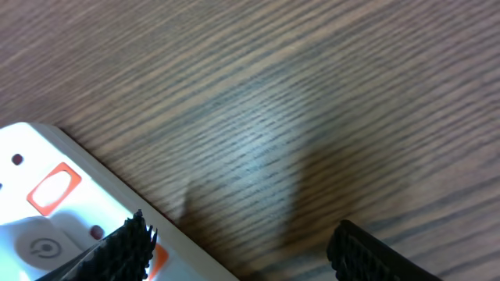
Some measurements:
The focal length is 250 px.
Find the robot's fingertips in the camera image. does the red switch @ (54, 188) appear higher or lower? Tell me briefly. In the camera image, the red switch @ (54, 188) appears higher than the robot's fingertips.
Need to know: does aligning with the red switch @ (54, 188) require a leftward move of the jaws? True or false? true
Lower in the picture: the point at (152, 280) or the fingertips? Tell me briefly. In the picture, the point at (152, 280) appears lower than the fingertips.
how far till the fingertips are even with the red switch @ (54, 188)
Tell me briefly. The red switch @ (54, 188): 2.3 cm.
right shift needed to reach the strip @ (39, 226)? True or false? false
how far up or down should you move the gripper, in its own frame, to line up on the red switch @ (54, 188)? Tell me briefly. Nudge it 0.2 cm up.
